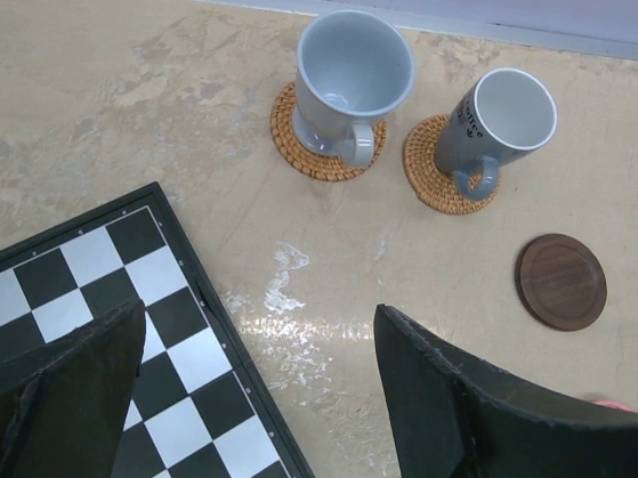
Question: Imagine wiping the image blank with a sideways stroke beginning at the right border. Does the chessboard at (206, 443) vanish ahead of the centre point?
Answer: No.

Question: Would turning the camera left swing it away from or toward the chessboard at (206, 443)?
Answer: Toward.

